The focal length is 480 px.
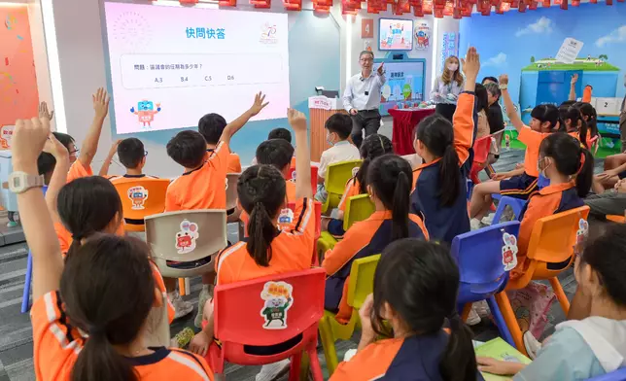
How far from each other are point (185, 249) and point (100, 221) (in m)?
0.91

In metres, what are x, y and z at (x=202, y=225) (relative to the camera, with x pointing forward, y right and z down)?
(2.46, -0.57, 0.18)

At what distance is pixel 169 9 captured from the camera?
231 inches

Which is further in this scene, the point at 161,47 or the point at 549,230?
the point at 161,47

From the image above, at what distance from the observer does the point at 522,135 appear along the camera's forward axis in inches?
149

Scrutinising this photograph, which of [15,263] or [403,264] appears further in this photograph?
[15,263]

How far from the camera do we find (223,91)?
653cm

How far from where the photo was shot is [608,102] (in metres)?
8.03

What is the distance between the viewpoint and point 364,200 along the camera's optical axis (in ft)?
8.52

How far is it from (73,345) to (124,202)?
2.14m

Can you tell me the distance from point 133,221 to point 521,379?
252cm

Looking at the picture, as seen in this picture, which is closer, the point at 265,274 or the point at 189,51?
the point at 265,274

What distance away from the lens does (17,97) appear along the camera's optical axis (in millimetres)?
5105

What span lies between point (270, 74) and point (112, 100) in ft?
7.39

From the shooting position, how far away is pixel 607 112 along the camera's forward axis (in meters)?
8.01

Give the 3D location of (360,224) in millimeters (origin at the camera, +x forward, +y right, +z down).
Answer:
(1922, 190, 135)

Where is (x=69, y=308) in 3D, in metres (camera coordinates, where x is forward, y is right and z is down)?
(0.91, -0.47, 0.23)

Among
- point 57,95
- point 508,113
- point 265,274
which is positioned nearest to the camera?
point 265,274

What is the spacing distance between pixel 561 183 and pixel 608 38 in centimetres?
766

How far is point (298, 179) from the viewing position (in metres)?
2.39

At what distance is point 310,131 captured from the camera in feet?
24.4

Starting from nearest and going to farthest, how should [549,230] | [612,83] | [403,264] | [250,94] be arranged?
[403,264], [549,230], [250,94], [612,83]

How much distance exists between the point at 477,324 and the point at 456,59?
4.67 metres
